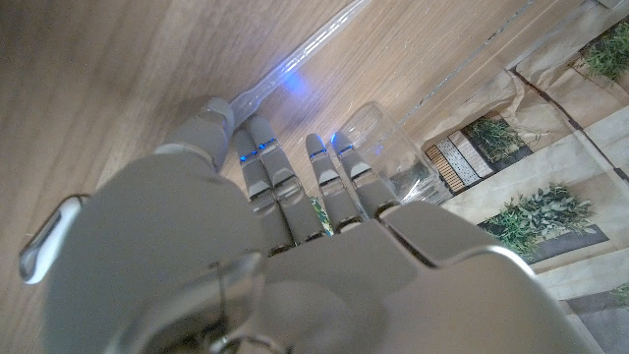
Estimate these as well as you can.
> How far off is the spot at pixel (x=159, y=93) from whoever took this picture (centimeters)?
Its depth is about 11.2 centimeters.
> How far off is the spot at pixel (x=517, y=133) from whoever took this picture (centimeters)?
Its depth is about 48.4 centimeters.
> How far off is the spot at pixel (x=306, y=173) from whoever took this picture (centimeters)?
Its depth is about 31.1 centimeters.
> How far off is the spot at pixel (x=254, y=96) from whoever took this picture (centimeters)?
Its depth is about 14.0 centimeters.
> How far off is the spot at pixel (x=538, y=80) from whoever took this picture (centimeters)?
Its depth is about 47.2 centimeters.
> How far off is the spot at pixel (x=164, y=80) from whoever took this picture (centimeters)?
Its depth is about 10.9 centimeters.
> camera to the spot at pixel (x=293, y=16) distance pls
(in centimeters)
Depth: 12.0 centimeters.
